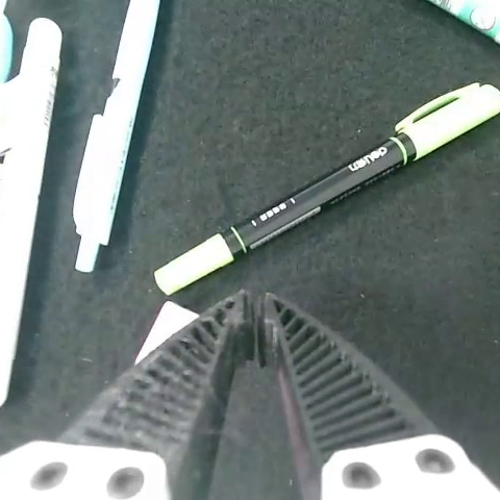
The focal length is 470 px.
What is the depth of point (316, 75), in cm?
18.9
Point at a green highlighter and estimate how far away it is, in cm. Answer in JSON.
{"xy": [454, 114], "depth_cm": 17.3}
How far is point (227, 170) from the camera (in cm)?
17.6
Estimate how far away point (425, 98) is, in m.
0.187
